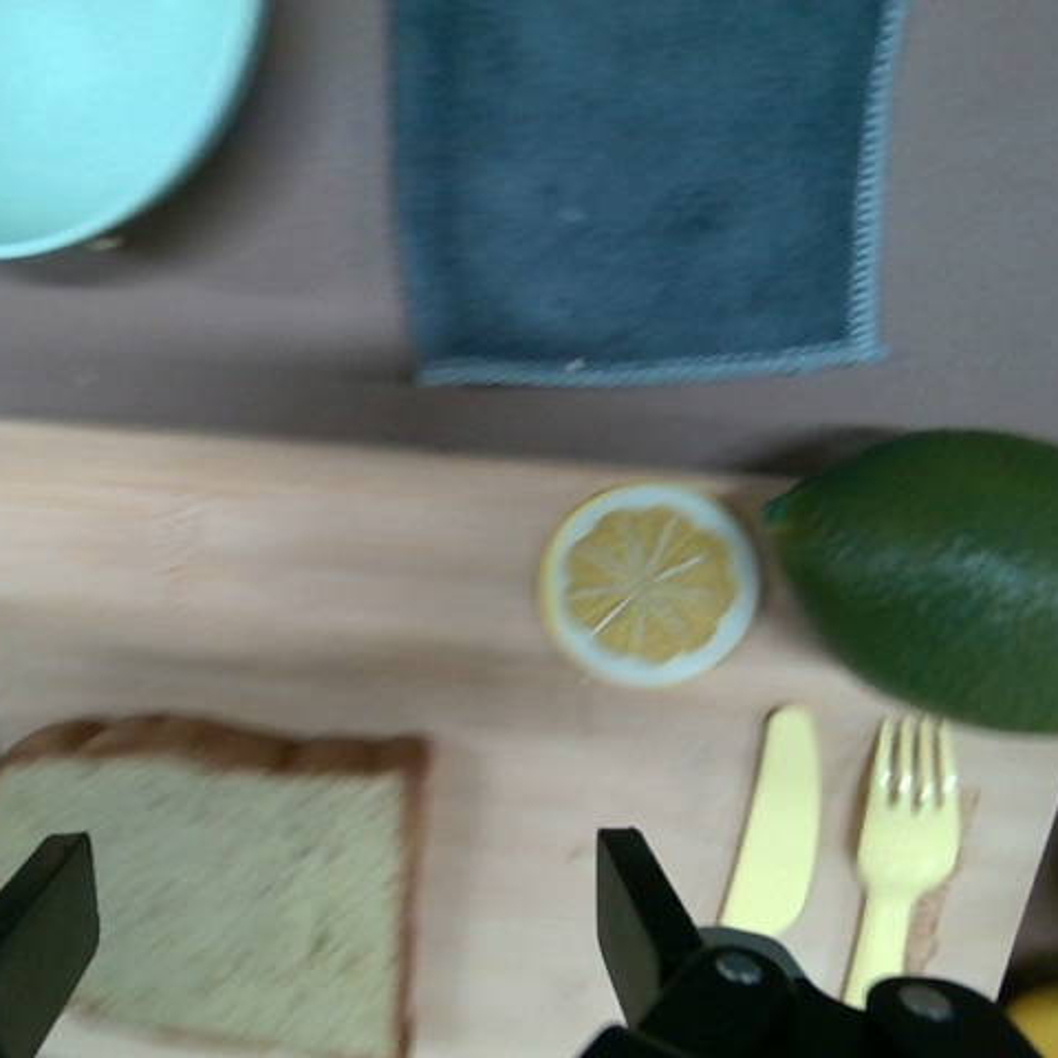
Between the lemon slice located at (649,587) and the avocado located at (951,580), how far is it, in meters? about 0.076 meters
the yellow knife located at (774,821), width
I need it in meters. about 0.021 meters
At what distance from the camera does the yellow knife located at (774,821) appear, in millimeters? about 251 millimeters
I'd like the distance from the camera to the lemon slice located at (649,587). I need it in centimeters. about 23.5 centimeters
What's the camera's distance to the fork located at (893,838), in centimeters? about 24.2 centimeters
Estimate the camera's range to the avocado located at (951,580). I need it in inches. about 6.8 inches
